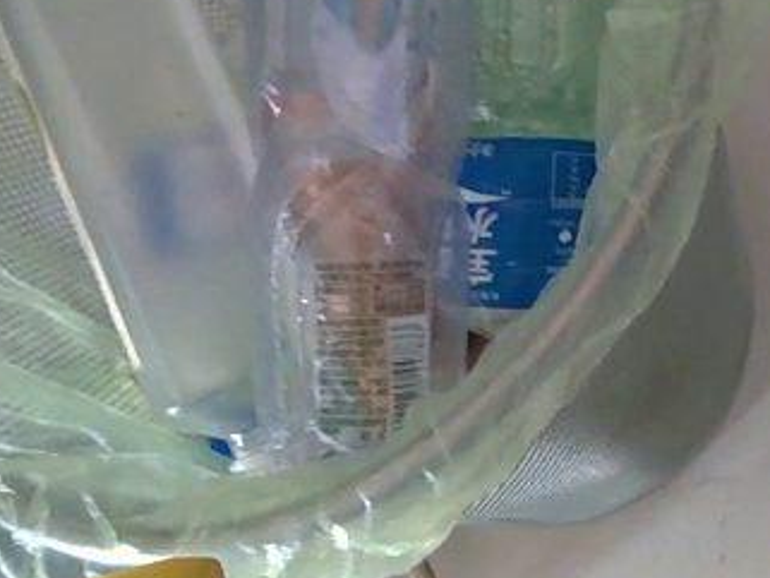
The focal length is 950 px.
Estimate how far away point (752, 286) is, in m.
0.456
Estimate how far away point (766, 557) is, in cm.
42.1
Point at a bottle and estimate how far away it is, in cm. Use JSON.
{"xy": [358, 5], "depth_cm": 22.9}
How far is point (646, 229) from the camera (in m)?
0.193
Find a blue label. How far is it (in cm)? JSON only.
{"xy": [524, 185], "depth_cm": 25.4}
